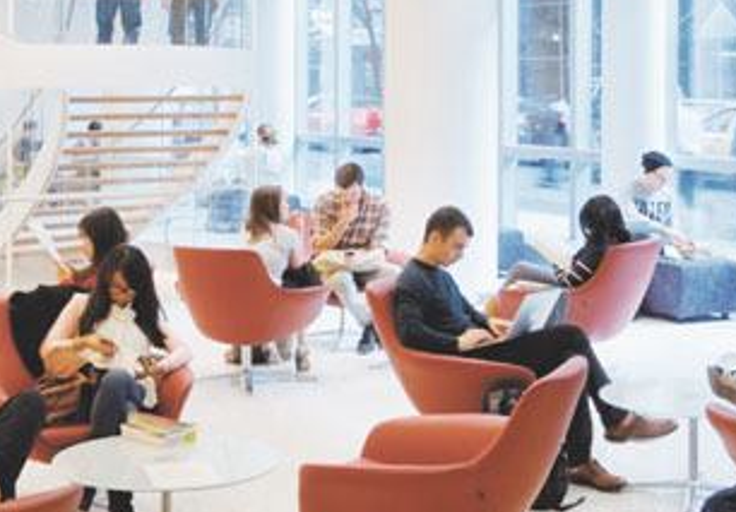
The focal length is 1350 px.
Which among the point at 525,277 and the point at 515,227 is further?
the point at 515,227

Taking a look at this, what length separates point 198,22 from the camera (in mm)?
12239

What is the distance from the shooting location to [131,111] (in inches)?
521

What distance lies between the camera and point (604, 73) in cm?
1273

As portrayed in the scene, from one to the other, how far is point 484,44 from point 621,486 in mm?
5932

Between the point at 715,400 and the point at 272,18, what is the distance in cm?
1430

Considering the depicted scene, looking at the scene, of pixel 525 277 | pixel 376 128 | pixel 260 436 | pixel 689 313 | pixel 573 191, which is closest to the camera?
pixel 260 436

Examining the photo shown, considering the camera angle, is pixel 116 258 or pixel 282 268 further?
pixel 282 268

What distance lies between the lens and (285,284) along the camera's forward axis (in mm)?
8655

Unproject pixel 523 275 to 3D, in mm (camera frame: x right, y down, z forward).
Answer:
(1018, 123, 8989)

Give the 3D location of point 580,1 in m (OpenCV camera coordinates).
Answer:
(2.23, -2.68, 14.17)

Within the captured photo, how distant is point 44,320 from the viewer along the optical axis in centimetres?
615

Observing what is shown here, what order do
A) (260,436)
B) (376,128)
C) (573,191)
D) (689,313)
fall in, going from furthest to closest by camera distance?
(376,128), (573,191), (689,313), (260,436)

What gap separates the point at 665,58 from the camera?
12.6 meters

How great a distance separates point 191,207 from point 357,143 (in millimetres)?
5611

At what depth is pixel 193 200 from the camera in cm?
1311

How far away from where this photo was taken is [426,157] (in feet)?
37.9

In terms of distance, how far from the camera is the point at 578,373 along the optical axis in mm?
4647

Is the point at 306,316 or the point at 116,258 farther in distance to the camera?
the point at 306,316

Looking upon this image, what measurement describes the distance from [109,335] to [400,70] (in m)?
6.23

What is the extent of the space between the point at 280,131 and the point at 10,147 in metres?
6.82

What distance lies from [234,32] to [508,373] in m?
7.52

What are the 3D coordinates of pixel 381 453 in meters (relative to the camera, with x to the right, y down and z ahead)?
(0.05, 0.73, 5.04)
